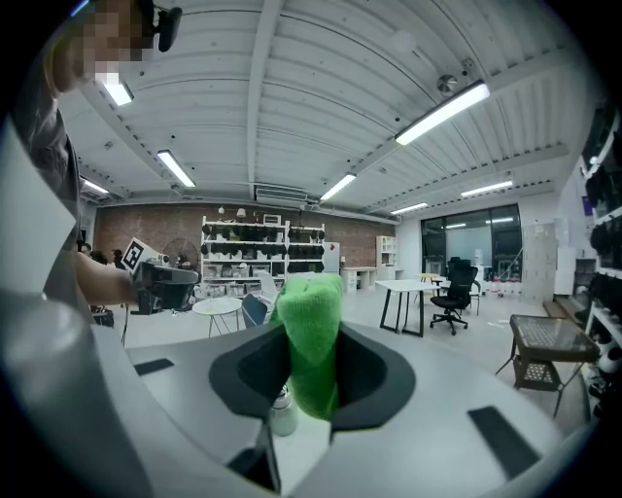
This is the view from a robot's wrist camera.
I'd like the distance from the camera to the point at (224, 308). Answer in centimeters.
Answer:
Approx. 117.5 cm
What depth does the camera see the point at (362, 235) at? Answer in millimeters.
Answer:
Approx. 5161 mm
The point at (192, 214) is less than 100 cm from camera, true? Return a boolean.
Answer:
False
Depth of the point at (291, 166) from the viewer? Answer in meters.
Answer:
Approx. 2.739 m
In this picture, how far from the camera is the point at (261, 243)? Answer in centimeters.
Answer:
Approx. 342.8 cm
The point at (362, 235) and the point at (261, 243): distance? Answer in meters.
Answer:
Approx. 3.475 m
